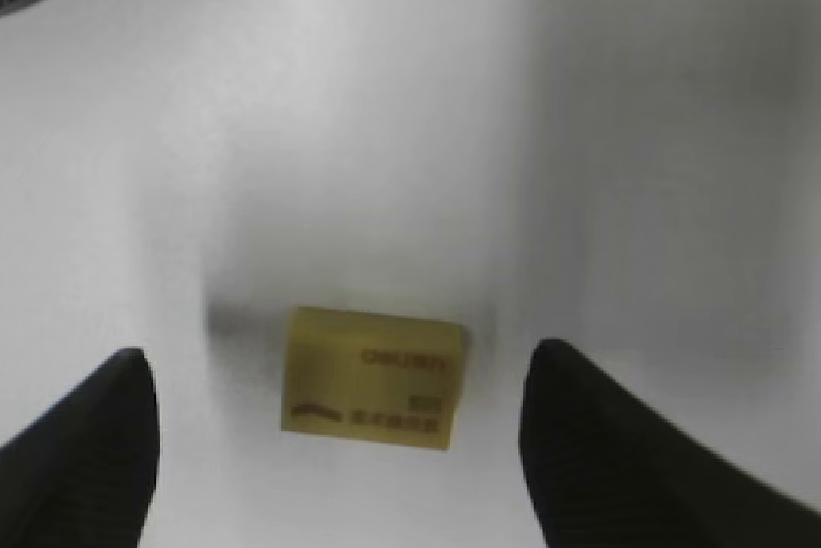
(1) How far past the fingertips, in the pointing direction, is the small yellow eraser at pixel (370, 376)?
Solution: 9 mm
